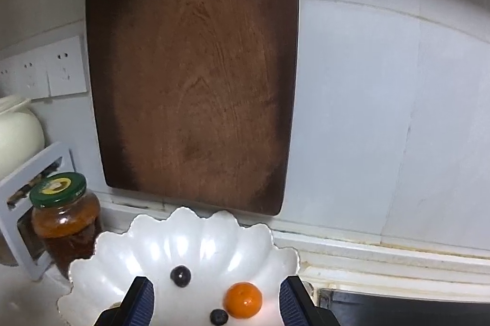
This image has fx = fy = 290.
The move from the orange at <242, 302> to the blueberry at <218, 317> in camera left/right, up/down and forward/back is 3 cm to the left, 2 cm down and 0 cm forward.
Toward the blueberry, the wooden board at <192, 12> must move in the image in this vertical direction: down.
The vertical direction in the picture that takes the wooden board at <192, 12> to the dark cherry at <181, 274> is down.
